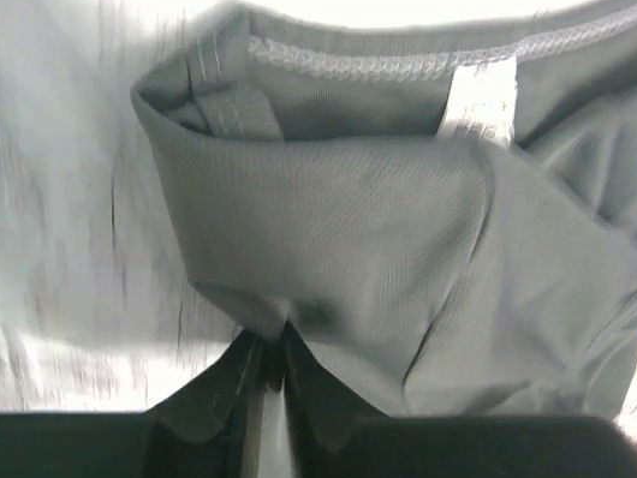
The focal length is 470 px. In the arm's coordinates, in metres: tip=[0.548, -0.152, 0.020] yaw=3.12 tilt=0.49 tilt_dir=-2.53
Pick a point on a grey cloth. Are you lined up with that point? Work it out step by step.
Grey cloth: pixel (471, 278)
Spot straight below the gripper: (269, 333)
Gap right in the picture ≈ 0.078 m
Gap up in the picture ≈ 0.002 m
Picture right, in the arm's axes = (cos(yaw), sin(yaw)) = (cos(3.12), sin(3.12)) = (-1.000, 0.022)
Picture up, in the arm's axes = (-sin(yaw), cos(yaw)) = (-0.022, -1.000)
Move = gap right * picture right + gap up * picture up = 0.078 * (-1.000, 0.022) + 0.002 * (-0.022, -1.000) = (-0.078, 0.000) m
New position = tip + move = (0.548, -0.152) + (-0.078, 0.000) = (0.470, -0.152) m
Length of the move = sqrt((-0.078)^2 + 0.000^2) = 0.078 m
Lined up (within 0.02 m)? 0.078 >= 0.02, so no
